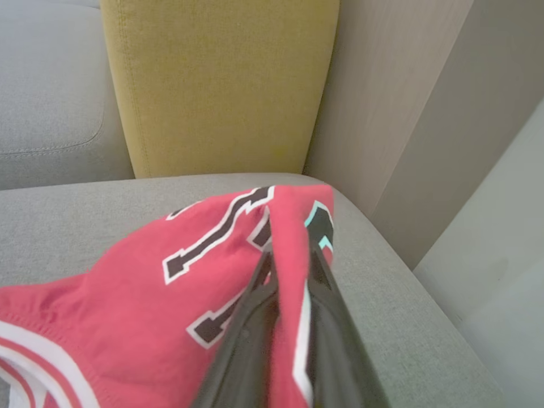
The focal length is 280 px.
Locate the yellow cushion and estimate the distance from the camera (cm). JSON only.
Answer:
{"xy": [219, 85], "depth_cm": 38.6}

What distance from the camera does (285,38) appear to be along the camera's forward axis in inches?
14.80

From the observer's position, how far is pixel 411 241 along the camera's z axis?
0.48 metres

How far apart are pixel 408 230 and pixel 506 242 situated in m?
0.15

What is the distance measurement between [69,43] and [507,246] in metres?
1.05

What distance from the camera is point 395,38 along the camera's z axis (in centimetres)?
33.9

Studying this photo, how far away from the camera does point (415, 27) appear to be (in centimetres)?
31.3

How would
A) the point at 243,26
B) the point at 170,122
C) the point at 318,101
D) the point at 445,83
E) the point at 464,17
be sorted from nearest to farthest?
1. the point at 464,17
2. the point at 445,83
3. the point at 243,26
4. the point at 170,122
5. the point at 318,101

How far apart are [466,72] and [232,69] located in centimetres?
27.4

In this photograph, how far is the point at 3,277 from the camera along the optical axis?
21.4 centimetres

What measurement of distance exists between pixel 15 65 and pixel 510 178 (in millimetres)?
915

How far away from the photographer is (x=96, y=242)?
0.26 metres

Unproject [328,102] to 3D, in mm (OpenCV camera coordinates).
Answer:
(93, -165, 465)

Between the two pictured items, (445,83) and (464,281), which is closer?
(445,83)

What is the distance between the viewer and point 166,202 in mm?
325

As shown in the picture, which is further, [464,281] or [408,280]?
[464,281]

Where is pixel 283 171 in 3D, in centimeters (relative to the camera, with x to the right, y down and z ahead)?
(2.2, -5.8, 51.7)

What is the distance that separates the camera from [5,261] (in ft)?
0.74
